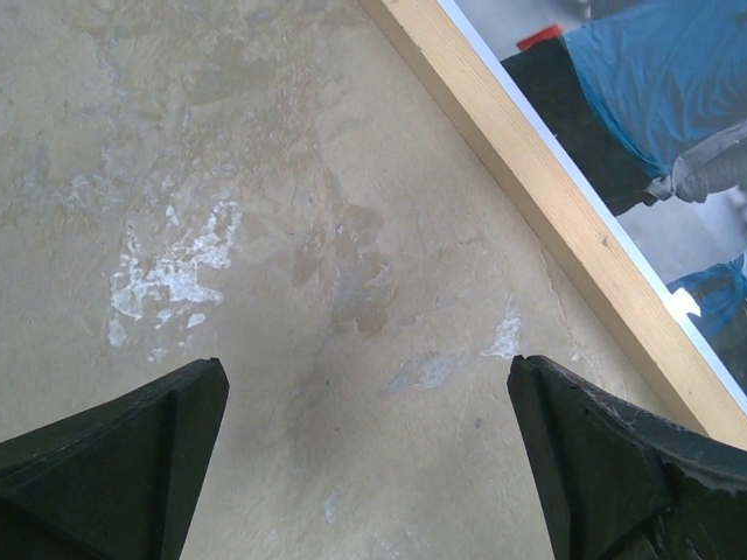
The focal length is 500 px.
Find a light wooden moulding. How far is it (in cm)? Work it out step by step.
Location: (421, 32)
Opposite edges: (547, 248), (598, 210)
Apparent size = √((598 - 547)² + (248 - 210)²) = 64 px
True size ≈ 2.7 cm
Distance = focal length · true size / apparent size = 500 · 2.7 / 64 = 21.1 cm
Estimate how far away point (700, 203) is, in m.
0.24
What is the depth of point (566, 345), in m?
0.23
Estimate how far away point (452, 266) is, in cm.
22.7
